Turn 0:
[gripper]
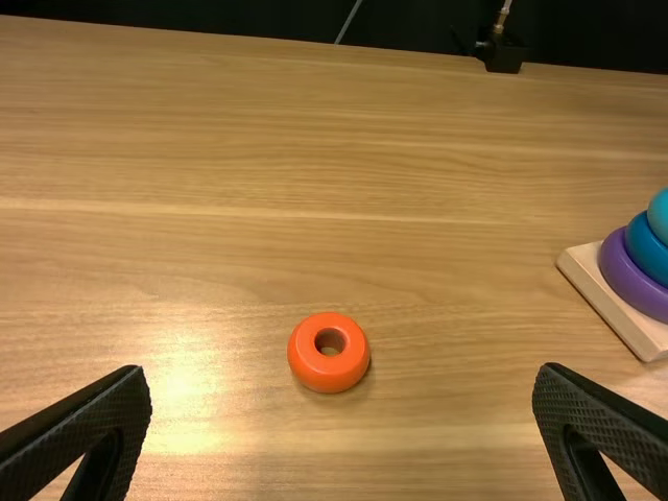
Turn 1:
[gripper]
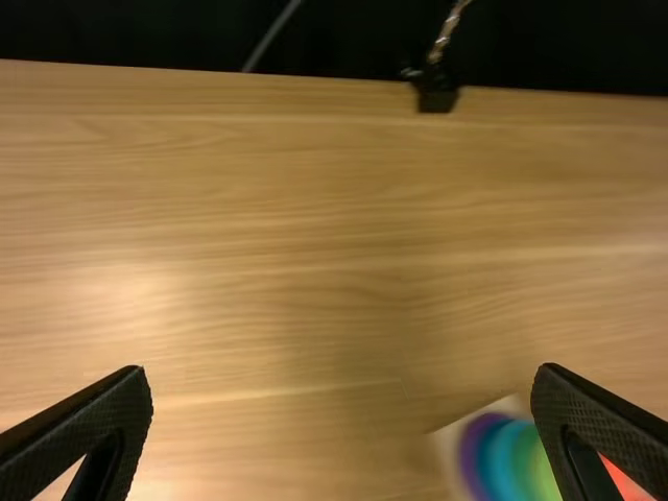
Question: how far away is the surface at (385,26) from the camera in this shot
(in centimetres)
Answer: 48.5

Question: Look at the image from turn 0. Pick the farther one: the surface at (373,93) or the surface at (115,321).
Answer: surface at (373,93)

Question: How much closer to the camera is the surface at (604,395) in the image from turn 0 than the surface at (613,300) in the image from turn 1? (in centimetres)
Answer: 37.1

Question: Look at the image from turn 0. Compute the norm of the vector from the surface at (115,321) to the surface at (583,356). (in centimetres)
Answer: 27.5

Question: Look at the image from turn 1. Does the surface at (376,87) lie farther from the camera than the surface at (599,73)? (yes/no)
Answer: no

